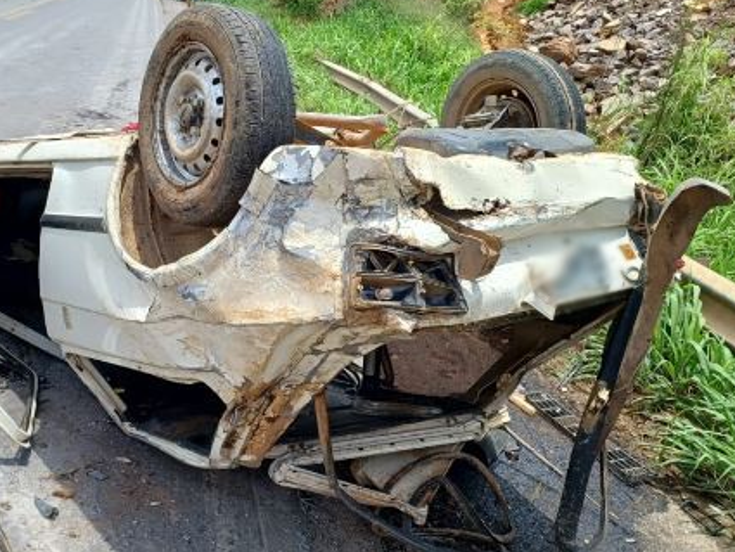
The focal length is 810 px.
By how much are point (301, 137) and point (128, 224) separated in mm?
859

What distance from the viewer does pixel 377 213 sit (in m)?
2.10

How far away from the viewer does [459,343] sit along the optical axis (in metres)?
3.23

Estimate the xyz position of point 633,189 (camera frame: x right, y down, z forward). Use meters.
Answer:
(0.82, -0.27, 2.50)

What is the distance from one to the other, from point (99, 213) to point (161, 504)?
105 centimetres

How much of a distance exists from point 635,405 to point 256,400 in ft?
7.69

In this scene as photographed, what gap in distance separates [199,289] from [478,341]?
4.24 ft

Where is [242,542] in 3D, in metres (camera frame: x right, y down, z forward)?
(-0.42, 0.89, 2.72)

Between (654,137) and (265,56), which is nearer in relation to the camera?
(265,56)

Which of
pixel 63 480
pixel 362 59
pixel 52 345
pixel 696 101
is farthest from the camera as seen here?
pixel 362 59

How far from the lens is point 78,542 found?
2622 millimetres

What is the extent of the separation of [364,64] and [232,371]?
32.6 feet

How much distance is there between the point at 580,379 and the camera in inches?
168

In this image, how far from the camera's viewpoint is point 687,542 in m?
3.12

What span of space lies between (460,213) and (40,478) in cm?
185

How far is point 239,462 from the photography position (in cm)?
261

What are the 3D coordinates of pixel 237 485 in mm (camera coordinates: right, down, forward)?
(-483, 777, 3026)

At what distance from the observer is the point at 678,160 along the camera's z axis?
20.3 ft

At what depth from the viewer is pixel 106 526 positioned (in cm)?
271

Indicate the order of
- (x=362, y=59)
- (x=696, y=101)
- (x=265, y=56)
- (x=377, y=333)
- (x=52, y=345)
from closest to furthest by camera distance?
(x=377, y=333)
(x=265, y=56)
(x=52, y=345)
(x=696, y=101)
(x=362, y=59)

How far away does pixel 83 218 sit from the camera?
2890 millimetres

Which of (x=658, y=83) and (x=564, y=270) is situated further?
(x=658, y=83)

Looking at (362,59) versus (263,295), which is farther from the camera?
(362,59)
